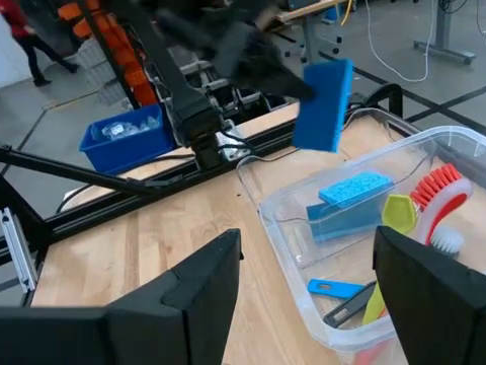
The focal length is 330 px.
forward gap from the fingertips along the tool axis to the blue sponge at x=326, y=76: 29.6 centimetres
the blue sponge at x=326, y=76 offset left or right of the fingertips: 5.0 centimetres right
Vertical direction from the gripper axis to the blue sponge at x=326, y=76 in wrist view: Up
